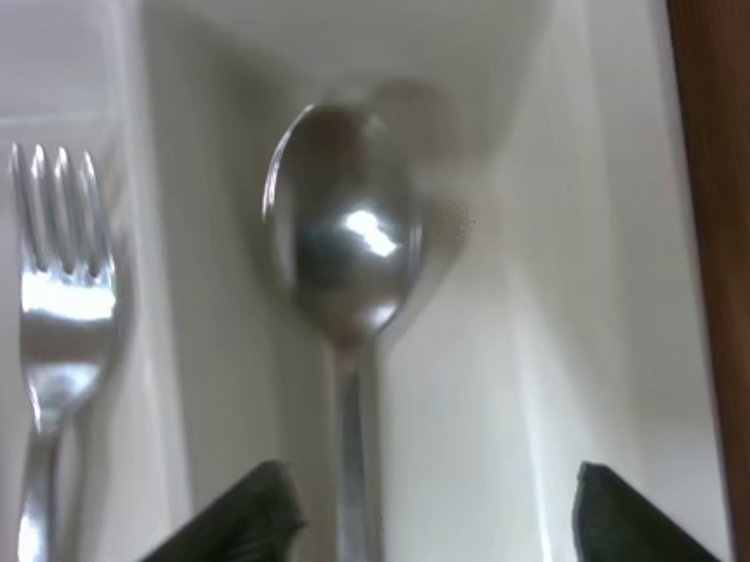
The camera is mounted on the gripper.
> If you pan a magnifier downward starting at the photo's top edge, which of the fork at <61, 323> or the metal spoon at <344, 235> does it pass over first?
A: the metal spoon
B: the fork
A
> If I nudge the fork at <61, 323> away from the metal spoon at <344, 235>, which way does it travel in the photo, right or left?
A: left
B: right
A
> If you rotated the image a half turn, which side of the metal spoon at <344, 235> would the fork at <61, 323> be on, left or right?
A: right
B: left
A
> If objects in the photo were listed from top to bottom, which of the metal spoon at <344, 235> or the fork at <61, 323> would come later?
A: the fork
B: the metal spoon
A
